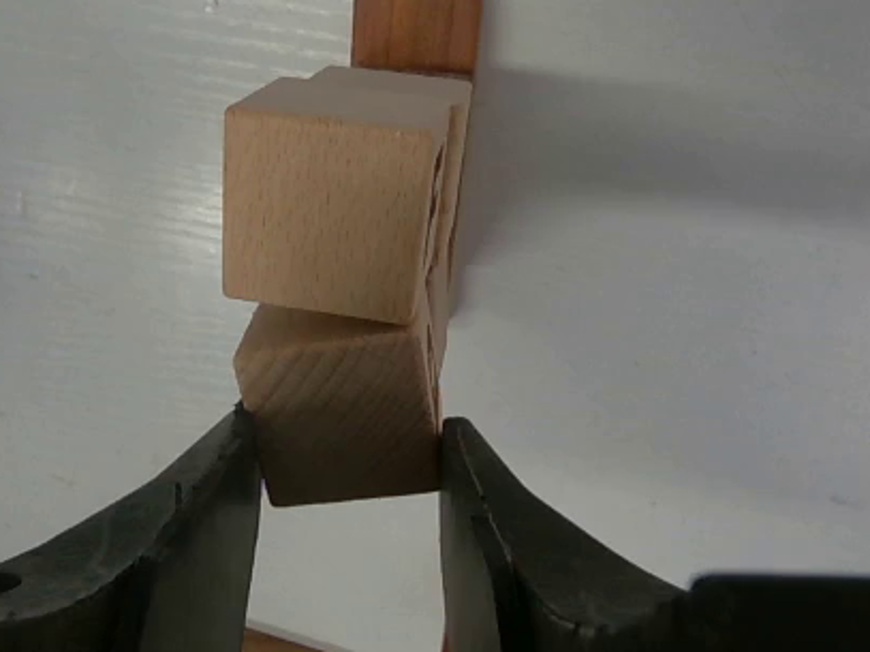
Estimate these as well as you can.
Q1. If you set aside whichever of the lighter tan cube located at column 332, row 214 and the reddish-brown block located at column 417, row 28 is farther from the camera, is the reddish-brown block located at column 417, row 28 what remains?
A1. no

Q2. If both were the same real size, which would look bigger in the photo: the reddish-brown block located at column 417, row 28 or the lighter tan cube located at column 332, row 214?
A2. the lighter tan cube

